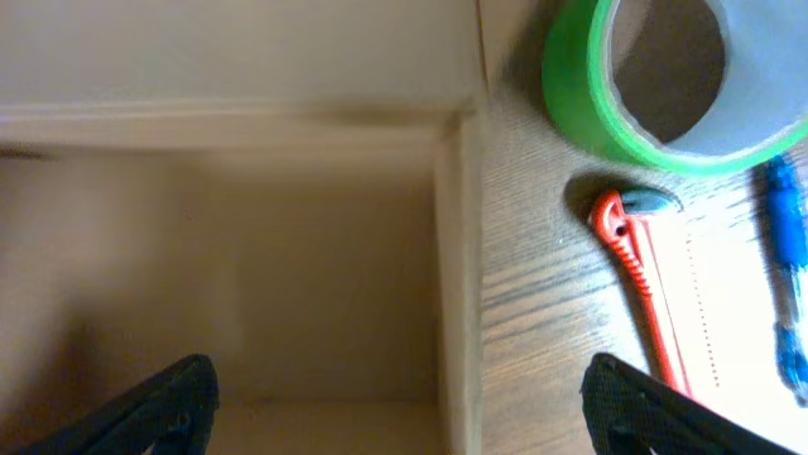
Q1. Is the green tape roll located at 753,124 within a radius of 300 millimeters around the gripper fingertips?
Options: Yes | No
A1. Yes

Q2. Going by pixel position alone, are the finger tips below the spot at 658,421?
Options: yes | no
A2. no

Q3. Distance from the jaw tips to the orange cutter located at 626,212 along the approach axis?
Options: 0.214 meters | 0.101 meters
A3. 0.101 meters

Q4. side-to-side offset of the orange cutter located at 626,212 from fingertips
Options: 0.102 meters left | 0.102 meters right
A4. 0.102 meters right

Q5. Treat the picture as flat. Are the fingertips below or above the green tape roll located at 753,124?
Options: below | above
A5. below

